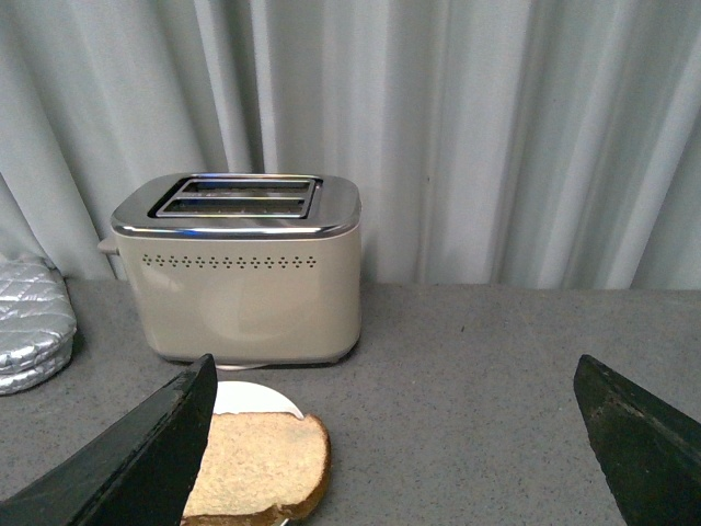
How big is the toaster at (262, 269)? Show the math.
Actual span ≈ 23.7 cm
Edges: (124, 268), (359, 270)
Apparent span = √((359 − 124)² + (270 − 268)²) = 235 px
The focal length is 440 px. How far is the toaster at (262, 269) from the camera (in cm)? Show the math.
Depth = focal length × actual span ÷ apparent span = 440 × 23.7 ÷ 235 = 44.4 cm
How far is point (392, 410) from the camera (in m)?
0.448
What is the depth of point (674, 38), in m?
0.497
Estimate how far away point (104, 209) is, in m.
0.641
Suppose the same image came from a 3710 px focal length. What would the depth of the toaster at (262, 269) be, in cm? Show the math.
Depth = focal length × actual span ÷ apparent span = 3710 × 23.7 ÷ 235 = 374.2 cm
